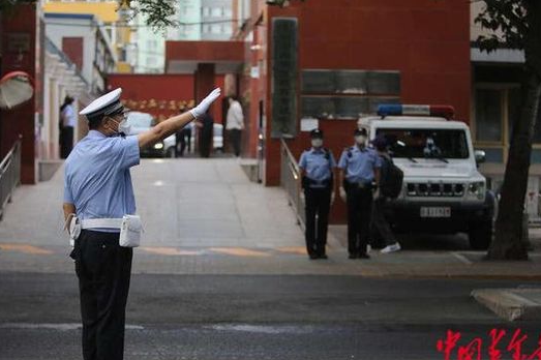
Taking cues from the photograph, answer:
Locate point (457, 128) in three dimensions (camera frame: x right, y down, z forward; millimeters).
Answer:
(3300, -902, 17221)

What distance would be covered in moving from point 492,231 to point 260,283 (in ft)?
20.8

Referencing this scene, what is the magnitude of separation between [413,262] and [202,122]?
51.0ft

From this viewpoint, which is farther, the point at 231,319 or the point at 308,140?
the point at 308,140

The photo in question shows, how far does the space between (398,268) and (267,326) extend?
5.06 m

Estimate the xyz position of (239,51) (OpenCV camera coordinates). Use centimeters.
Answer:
(-105, -437, 3312)

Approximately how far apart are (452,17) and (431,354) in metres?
14.4

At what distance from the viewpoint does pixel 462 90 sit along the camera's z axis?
21.6 m

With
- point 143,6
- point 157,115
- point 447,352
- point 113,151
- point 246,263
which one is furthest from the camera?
point 157,115

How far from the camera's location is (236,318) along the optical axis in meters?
10.2

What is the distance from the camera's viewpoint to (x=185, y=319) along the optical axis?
399 inches

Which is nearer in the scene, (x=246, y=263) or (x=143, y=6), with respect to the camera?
(x=143, y=6)

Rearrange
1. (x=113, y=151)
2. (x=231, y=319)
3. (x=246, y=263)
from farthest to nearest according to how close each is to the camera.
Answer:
(x=246, y=263), (x=231, y=319), (x=113, y=151)

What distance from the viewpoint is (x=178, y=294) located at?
38.8 ft

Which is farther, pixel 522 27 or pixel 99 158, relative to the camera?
pixel 522 27

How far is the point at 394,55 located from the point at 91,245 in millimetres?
16400

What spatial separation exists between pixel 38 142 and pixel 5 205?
4048 mm

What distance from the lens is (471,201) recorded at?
52.9 feet

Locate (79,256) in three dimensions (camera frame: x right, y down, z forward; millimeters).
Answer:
(-1153, 458, 5854)

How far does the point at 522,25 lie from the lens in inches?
453

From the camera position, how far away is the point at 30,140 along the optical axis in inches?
830

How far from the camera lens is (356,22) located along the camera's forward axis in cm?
2133

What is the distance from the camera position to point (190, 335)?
30.2 ft
